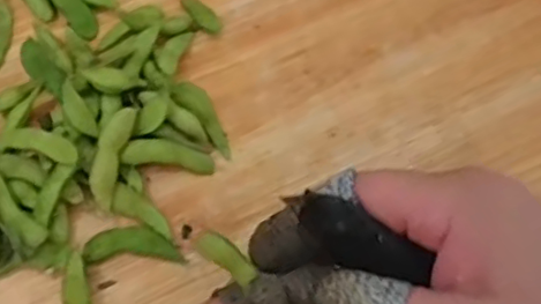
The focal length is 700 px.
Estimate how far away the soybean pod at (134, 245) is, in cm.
31.4
